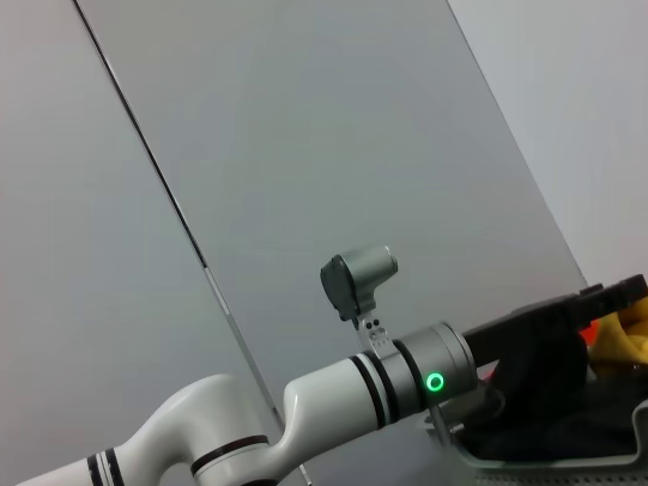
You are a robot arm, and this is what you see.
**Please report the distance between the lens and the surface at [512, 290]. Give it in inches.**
33.9 in

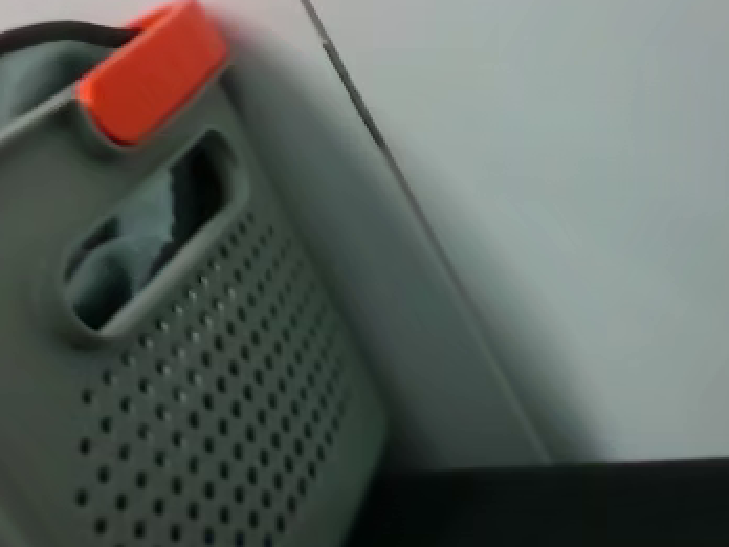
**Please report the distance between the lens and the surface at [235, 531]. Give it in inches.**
16.4 in

